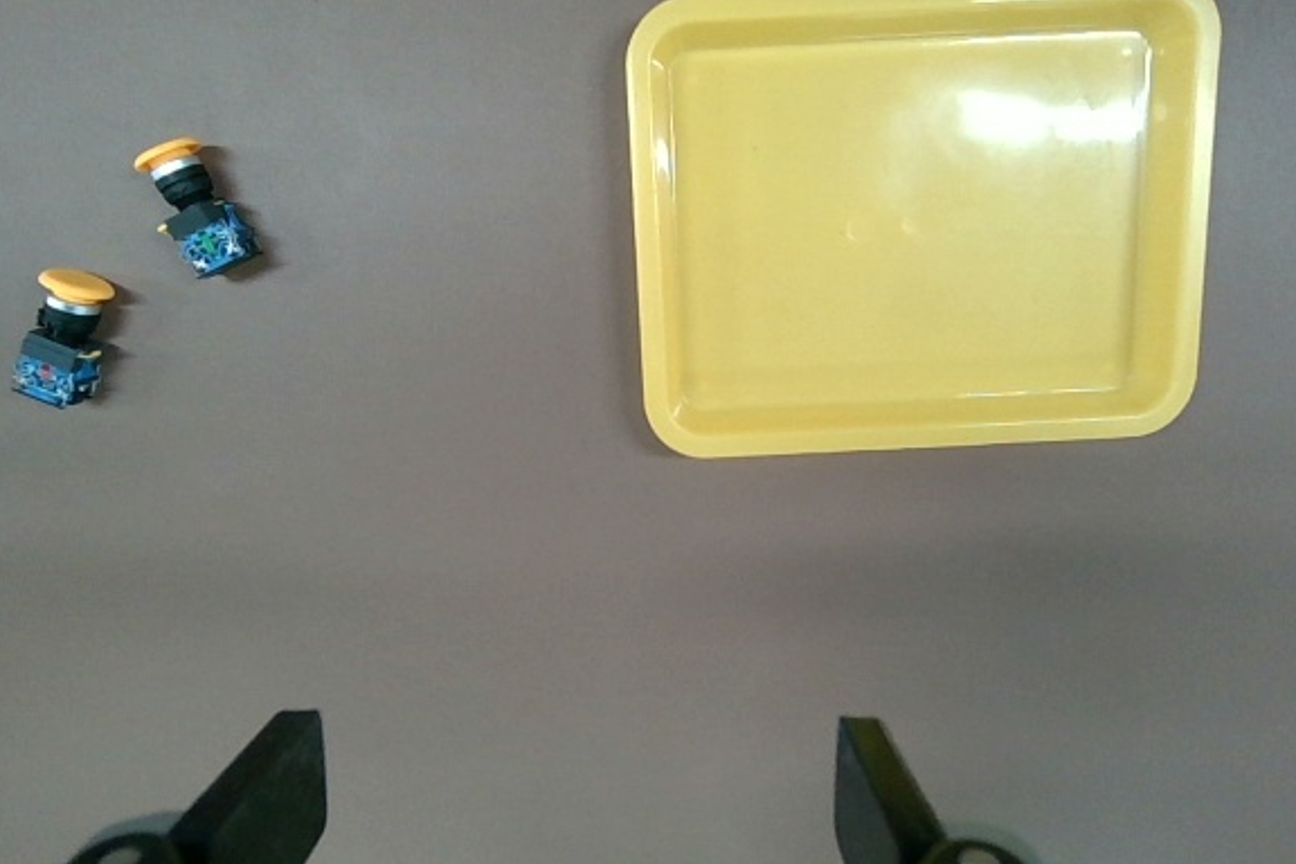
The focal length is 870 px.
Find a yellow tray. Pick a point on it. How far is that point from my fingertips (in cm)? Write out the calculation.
Where the fingertips would meet: at (589, 734), depth: about 16.4 cm
Yellow tray: at (921, 212), depth: about 53.0 cm
Forward = object depth - fingertip depth = 53.0 - 16.4 = 36.6 cm
Right of the fingertips: about 17.8 cm
Down from the fingertips: about -18.5 cm
Straight-line distance = sqrt(forward^2 + right^2 + down^2) = sqrt(36.6^2 + 17.8^2 + (-18.5)^2) = 44.7 cm
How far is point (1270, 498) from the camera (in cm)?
56.2
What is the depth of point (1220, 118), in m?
0.517
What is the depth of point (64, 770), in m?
0.611
